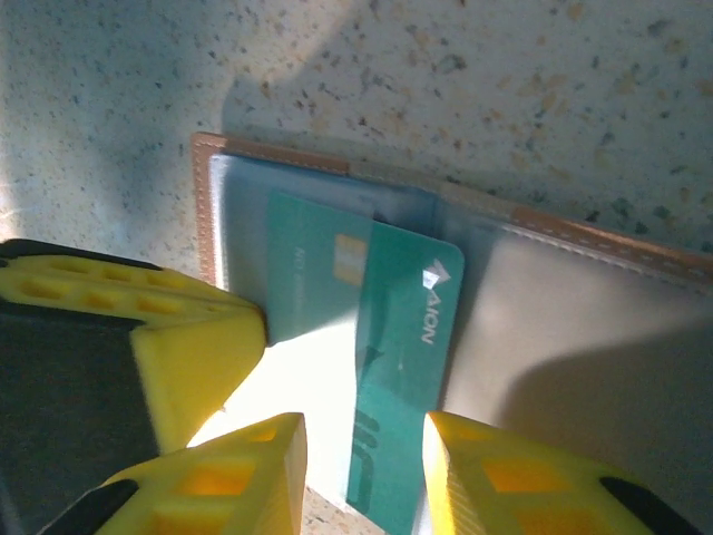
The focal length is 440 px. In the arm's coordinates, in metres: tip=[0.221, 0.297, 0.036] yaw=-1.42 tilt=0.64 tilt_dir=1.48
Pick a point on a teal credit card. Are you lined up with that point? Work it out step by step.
Teal credit card: pixel (407, 369)
Spot straight below the gripper: (406, 395)
Error right in the image ≈ 0.000 m
Error up in the image ≈ 0.006 m
Image right, in the arm's axes = (cos(yaw), sin(yaw)) = (cos(-1.42), sin(-1.42)) = (0.150, -0.989)
Image up, in the arm's axes = (-sin(yaw), cos(yaw)) = (0.989, 0.150)
Move = error right × image right + error up × image up = 0.000 × (0.150, -0.989) + 0.006 × (0.989, 0.150) = (0.006, 0.001) m
Goal = tip + move = (0.221, 0.297) + (0.006, 0.001) = (0.227, 0.298) m
Distance to move = √(0.006² + 0.001²) = 0.006 m
Lined up (within 0.02 m)? 0.006 < 0.02, so yes
